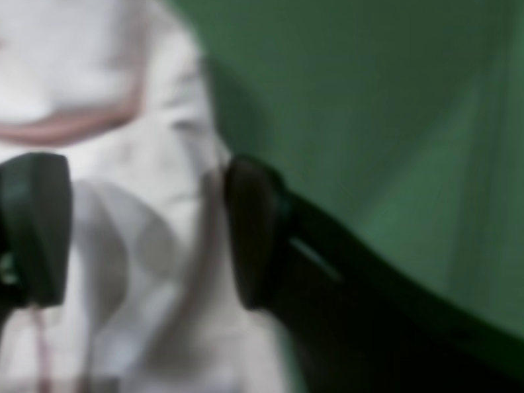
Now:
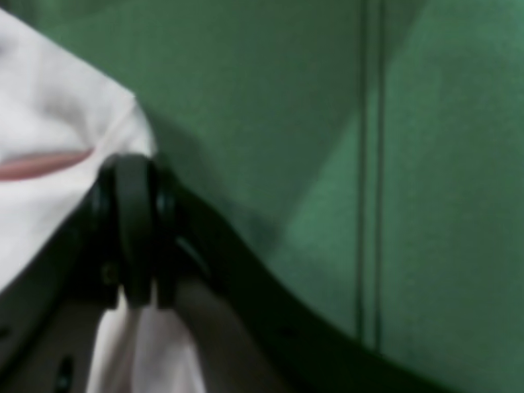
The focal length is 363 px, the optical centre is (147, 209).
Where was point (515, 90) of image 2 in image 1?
out of view
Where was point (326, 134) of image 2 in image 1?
[426, 96]
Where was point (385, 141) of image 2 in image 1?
[497, 107]
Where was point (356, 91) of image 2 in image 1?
[466, 47]
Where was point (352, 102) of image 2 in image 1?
[461, 60]
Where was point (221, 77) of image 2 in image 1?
[306, 25]
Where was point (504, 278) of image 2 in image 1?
out of view
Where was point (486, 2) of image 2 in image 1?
out of view
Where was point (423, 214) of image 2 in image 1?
out of view
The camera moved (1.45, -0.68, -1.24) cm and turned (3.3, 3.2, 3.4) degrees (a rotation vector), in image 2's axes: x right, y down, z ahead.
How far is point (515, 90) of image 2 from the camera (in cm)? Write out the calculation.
Same point in image 1: out of view, so can't triangulate
Estimated depth ≈ 13.1 cm
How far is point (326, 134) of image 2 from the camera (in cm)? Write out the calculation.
Same point in image 1: (426, 96)
Lens distortion: small
Without the rotation = (426, 96) rotated by (-3.3, -3.2, -3.4) degrees = (385, 108)
Disparity in x = 385 - 326 = 59 px
Pixels from centre = 385 - 147 = 238 px
Depth = (focal length × move right - pixels from centre × move ahead) / disparity = (363 × 1.45 - 238 × (-1.24)) / 59 = (526.35 - (-295.12)) / 59 = 821.47 / 59 = 13.9 cm
